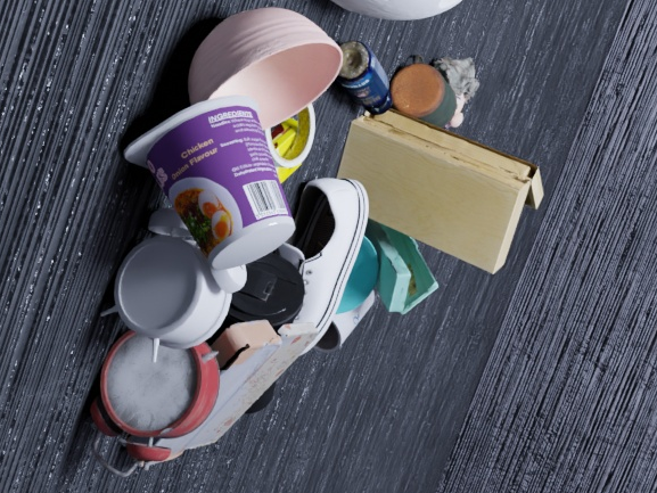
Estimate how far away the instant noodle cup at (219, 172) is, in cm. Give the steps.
Edge pixels: (179, 111), (268, 254)
Physical span ≈ 15.1 cm
Span in pixels = √((268 − 179)² + (254 − 111)²) = 168 px
Focal length ≈ 1040 px
Depth = focal length × physical span ÷ span in pixels = 1040 × 15.1 ÷ 168 = 93.5 cm
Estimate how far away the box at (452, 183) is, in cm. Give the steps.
Edge pixels: (349, 126), (538, 207)
Physical span ≈ 27.9 cm
Span in pixels = √((538 − 349)² + (207 − 126)²) = 206 px
Depth = focal length × physical span ÷ span in pixels = 1040 × 27.9 ÷ 206 = 140.9 cm
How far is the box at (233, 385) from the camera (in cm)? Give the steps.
Edge pixels: (148, 462), (288, 323)
Physical span ≈ 22.1 cm
Span in pixels = √((288 − 148)² + (462 − 323)²) = 197 px
Depth = focal length × physical span ÷ span in pixels = 1040 × 22.1 ÷ 197 = 116.7 cm
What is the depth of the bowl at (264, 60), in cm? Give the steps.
Edge pixels: (189, 68), (340, 68)
Physical span ≈ 14.2 cm
Span in pixels = 340 − 189 = 151 px
Depth = focal length × physical span ÷ span in pixels = 1040 × 14.2 ÷ 151 = 97.8 cm
